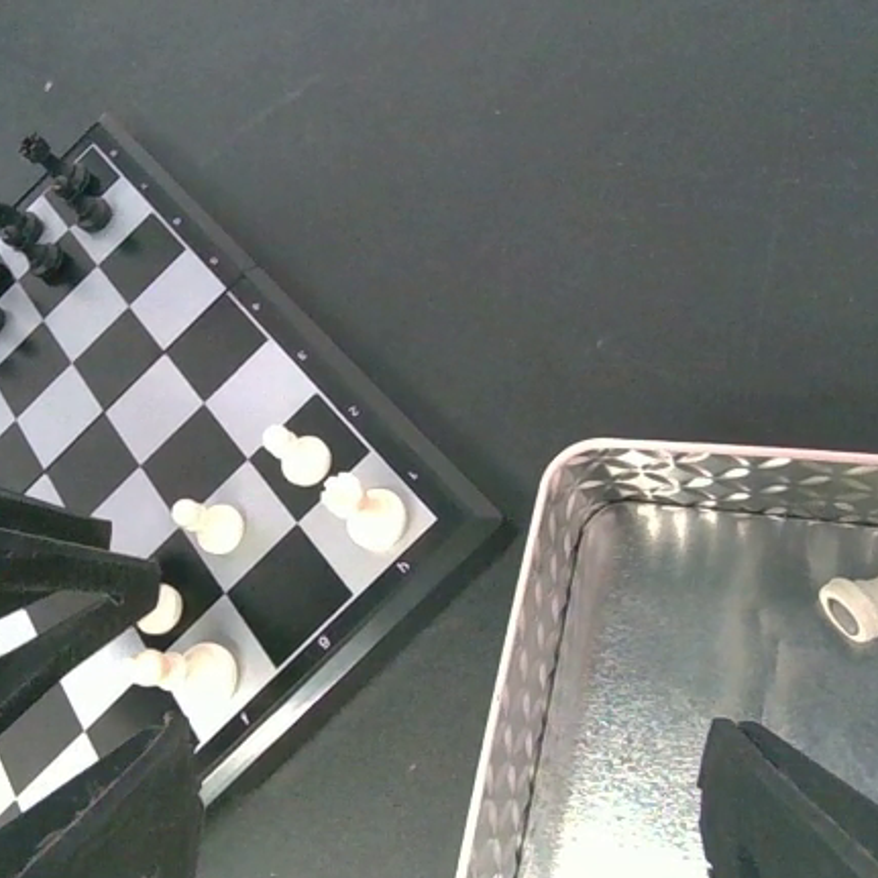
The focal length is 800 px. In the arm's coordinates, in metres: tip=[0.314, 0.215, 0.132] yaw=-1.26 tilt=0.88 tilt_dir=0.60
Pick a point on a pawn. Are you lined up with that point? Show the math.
Pawn: pixel (304, 457)
Going straight down, the gripper lands at: (608, 790)
Offset right in the picture ≈ -0.081 m
Offset up in the picture ≈ 0.097 m
Picture right, in the arm's axes = (cos(yaw), sin(yaw)) = (cos(-1.26), sin(-1.26)) = (0.306, -0.952)
Picture up, in the arm's axes = (-sin(yaw), cos(yaw)) = (0.952, 0.306)
Move = offset right × picture right + offset up × picture up = -0.081 × (0.306, -0.952) + 0.097 × (0.952, 0.306) = (0.068, 0.107) m
New position = tip + move = (0.314, 0.215) + (0.068, 0.107) = (0.382, 0.322) m
Length of the move = √(0.068² + 0.107²) = 0.127 m
Lined up (within 0.02 m)? 0.127 ≥ 0.02, so no
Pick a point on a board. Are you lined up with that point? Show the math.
Board: pixel (133, 381)
Going straight down, the gripper lands at: (608, 790)
Offset right in the picture ≈ -0.159 m
Offset up in the picture ≈ 0.142 m
Picture right, in the arm's axes = (cos(yaw), sin(yaw)) = (cos(-1.26), sin(-1.26)) = (0.306, -0.952)
Picture up, in the arm's axes = (-sin(yaw), cos(yaw)) = (0.952, 0.306)
Move = offset right × picture right + offset up × picture up = -0.159 × (0.306, -0.952) + 0.142 × (0.952, 0.306) = (0.087, 0.195) m
New position = tip + move = (0.314, 0.215) + (0.087, 0.195) = (0.401, 0.410) m
Length of the move = √(0.087² + 0.195²) = 0.214 m
Lined up (within 0.02 m)? 0.214 ≥ 0.02, so no
